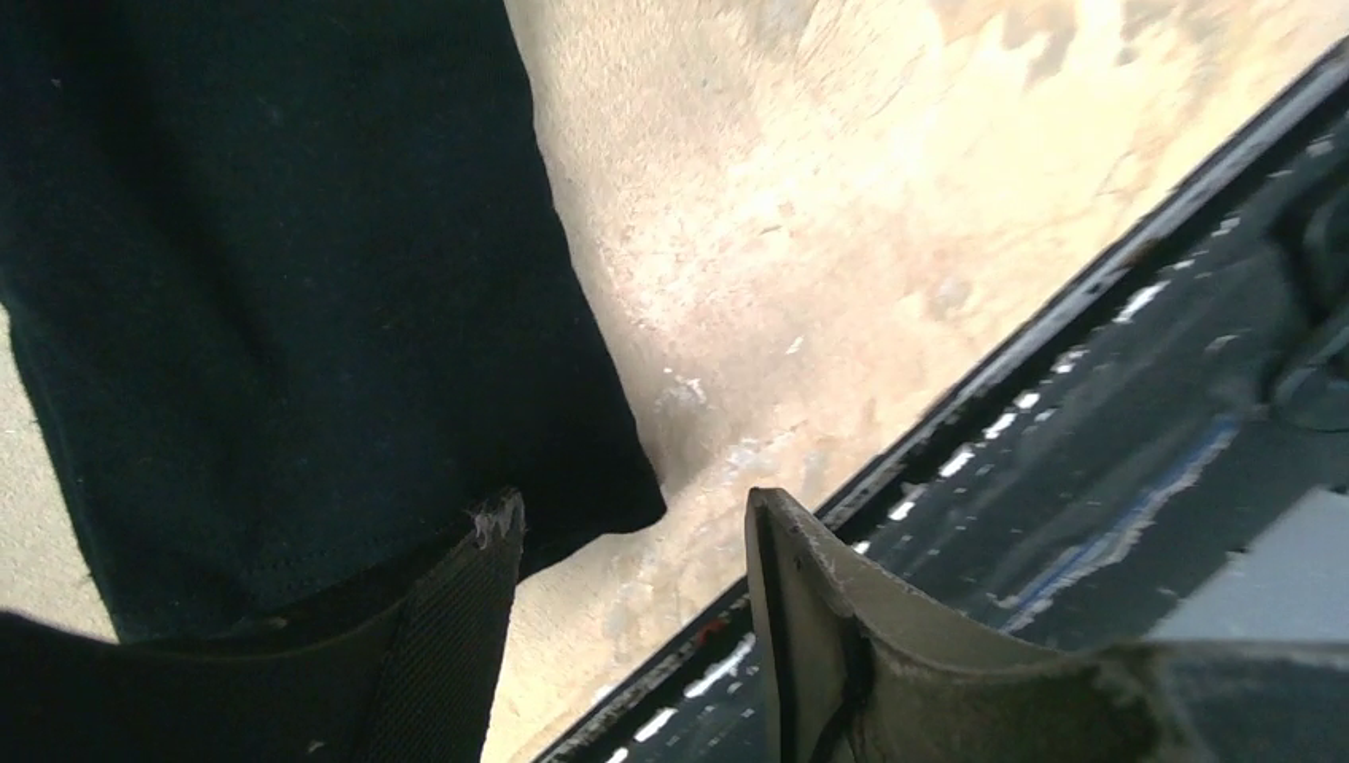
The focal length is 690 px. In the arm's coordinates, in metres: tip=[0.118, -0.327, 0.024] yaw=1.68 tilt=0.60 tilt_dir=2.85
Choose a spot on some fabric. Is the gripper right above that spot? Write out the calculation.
Fabric: pixel (311, 353)
Where the gripper would land: (633, 473)
Gap right in the picture ≈ -0.066 m
Gap up in the picture ≈ 0.034 m
Picture right, in the arm's axes = (cos(yaw), sin(yaw)) = (cos(1.68), sin(1.68)) = (-0.109, 0.994)
Picture up, in the arm's axes = (-sin(yaw), cos(yaw)) = (-0.994, -0.109)
Move = gap right × picture right + gap up × picture up = -0.066 × (-0.109, 0.994) + 0.034 × (-0.994, -0.109) = (-0.027, -0.069) m
Goal = tip + move = (0.118, -0.327) + (-0.027, -0.069) = (0.091, -0.396) m
Length of the move = √((-0.027)² + (-0.069)²) = 0.074 m
Lined up (within 0.02 m)? 0.074 ≥ 0.02, so no
